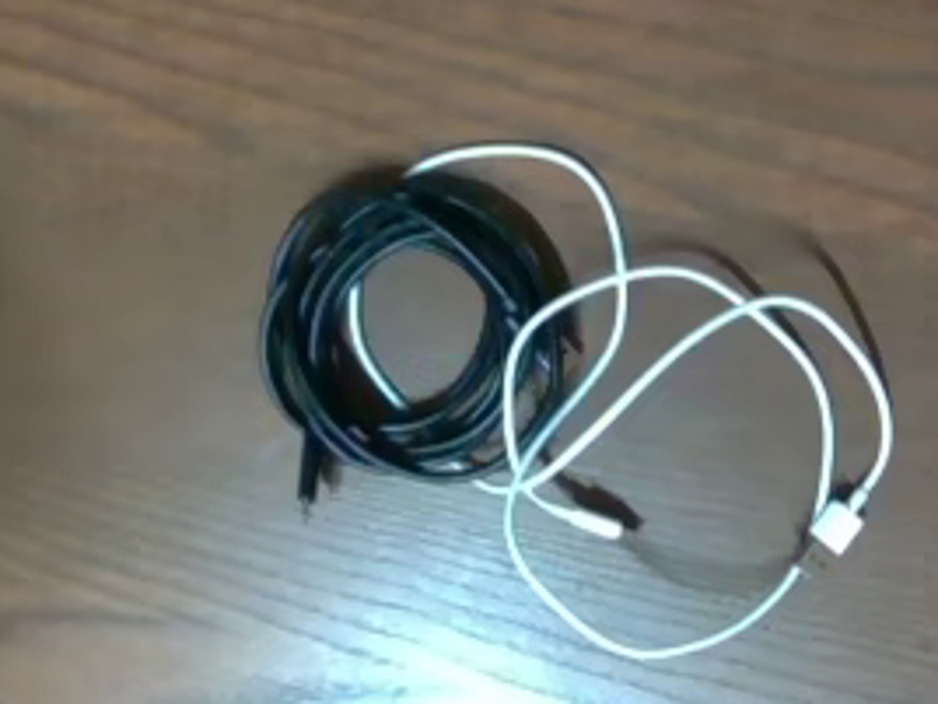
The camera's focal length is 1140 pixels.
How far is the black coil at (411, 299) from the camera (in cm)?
39.6
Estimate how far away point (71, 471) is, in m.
0.44
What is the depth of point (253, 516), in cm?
42.8
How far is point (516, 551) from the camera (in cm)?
41.1
